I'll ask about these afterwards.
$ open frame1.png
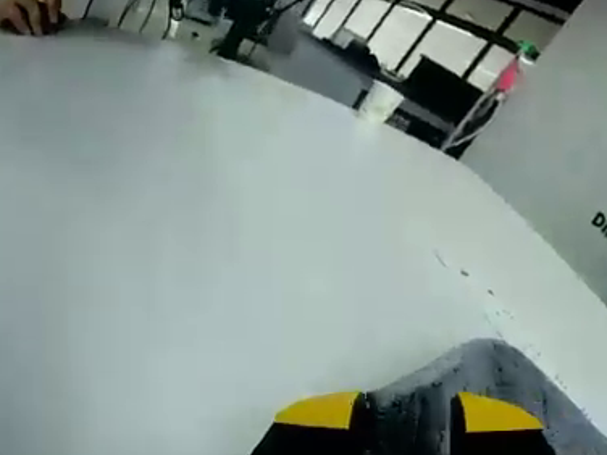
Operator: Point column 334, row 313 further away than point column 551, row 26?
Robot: Nope.
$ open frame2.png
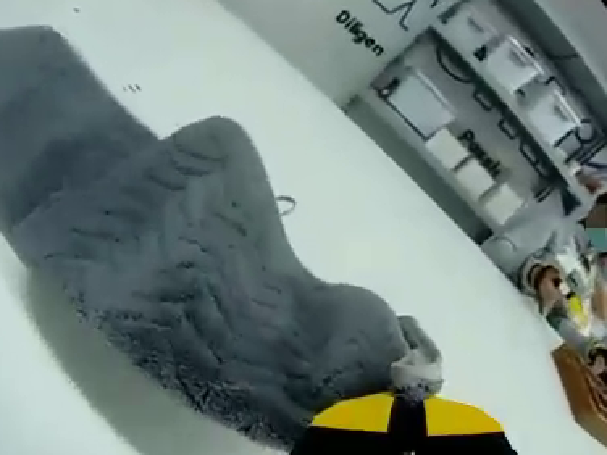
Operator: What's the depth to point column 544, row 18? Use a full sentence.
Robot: Point column 544, row 18 is at a depth of 1.32 m.
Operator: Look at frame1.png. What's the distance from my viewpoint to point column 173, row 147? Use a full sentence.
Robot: Along the camera's viewing axis, point column 173, row 147 is 0.24 m out.
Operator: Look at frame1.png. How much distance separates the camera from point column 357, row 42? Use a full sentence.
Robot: Point column 357, row 42 lies at roughly 2.47 m from the camera.
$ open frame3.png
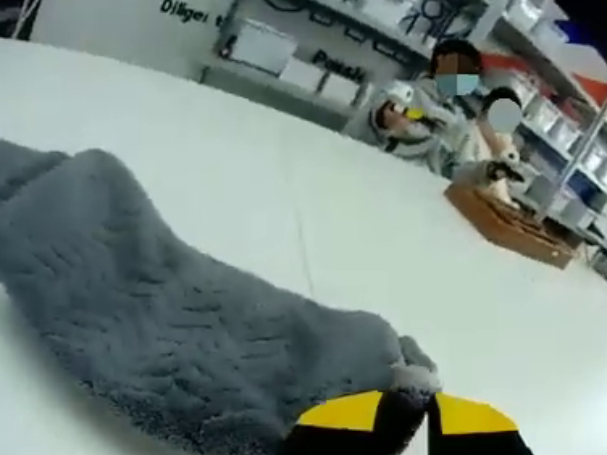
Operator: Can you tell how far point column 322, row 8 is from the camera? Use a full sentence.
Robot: The z-distance from the camera to point column 322, row 8 is 2.15 m.
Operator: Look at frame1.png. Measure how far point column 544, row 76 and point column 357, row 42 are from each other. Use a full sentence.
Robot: In the real scene, point column 544, row 76 and point column 357, row 42 are separated by 1.52 m, point to point.
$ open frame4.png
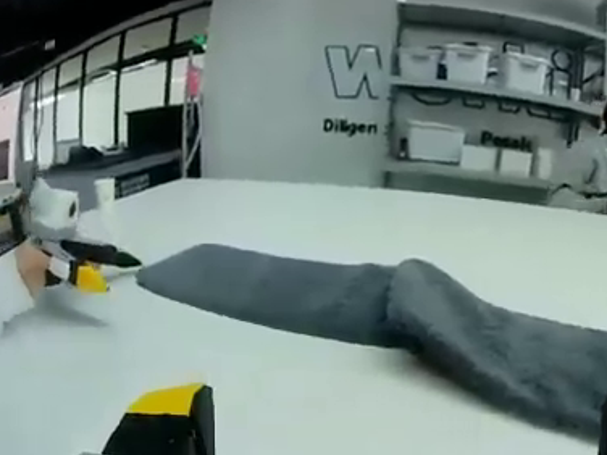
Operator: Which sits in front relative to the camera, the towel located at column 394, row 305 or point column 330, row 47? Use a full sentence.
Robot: The towel located at column 394, row 305 and point column 330, row 47 differ in depth, and the closer of them is the towel located at column 394, row 305.
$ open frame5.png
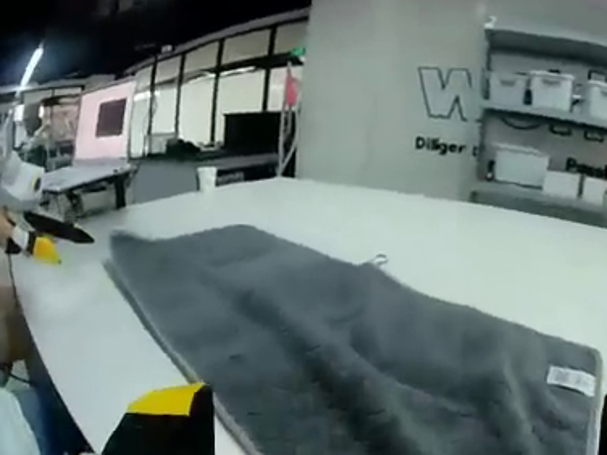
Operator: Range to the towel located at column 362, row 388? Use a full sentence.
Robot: From the lens, the towel located at column 362, row 388 is about 0.25 m away.
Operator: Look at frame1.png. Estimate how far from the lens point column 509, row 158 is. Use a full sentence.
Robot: Relative to the camera, point column 509, row 158 sits at a depth of 2.21 m.
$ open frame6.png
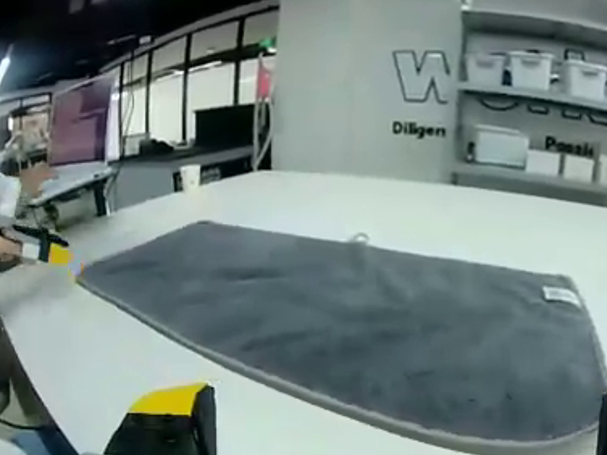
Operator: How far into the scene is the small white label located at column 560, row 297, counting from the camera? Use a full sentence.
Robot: Along the camera's viewing axis, the small white label located at column 560, row 297 is 0.33 m out.
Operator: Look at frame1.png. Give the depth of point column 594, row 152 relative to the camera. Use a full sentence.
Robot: From the look of it, point column 594, row 152 is 1.70 m from the camera.
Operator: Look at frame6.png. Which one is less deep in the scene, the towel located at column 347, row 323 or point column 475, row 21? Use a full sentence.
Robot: Between point column 475, row 21 and the towel located at column 347, row 323, the nearer to the camera turns out to be the towel located at column 347, row 323.
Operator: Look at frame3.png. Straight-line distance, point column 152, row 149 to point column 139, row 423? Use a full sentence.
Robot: The Euclidean distance from point column 152, row 149 to point column 139, row 423 measures 0.37 m.
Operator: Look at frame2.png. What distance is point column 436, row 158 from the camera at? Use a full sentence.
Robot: The depth of point column 436, row 158 is 1.84 m.
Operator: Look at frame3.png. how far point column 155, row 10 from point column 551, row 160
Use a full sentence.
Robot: Measured in 3D, the distance from point column 155, row 10 to point column 551, row 160 is 3.92 m.
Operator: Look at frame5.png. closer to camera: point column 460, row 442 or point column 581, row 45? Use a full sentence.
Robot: In the depth comparison of point column 460, row 442 and point column 581, row 45, the closer one is point column 460, row 442.
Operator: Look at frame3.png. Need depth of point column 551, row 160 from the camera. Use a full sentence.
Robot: In camera coordinates, point column 551, row 160 has a depth of 2.82 m.
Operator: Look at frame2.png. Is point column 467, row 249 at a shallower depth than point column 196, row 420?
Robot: Nope.
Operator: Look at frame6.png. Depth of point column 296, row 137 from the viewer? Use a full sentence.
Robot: The camera depth at point column 296, row 137 is 3.10 m.
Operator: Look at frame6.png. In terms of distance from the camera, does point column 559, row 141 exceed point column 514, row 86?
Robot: Yep.
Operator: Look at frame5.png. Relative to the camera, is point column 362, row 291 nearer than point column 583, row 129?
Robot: Yep.
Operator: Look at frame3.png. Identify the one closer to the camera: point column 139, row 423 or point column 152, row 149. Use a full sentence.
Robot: Checking point column 139, row 423 against point column 152, row 149, the one with less depth is point column 139, row 423.
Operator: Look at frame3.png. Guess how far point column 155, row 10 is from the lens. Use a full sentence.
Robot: Relative to the camera, point column 155, row 10 sits at a depth of 2.00 m.
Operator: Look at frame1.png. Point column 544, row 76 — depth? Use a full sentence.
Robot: The camera sees point column 544, row 76 at a depth of 1.93 m.
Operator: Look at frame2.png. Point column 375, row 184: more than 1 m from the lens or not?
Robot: Nope.
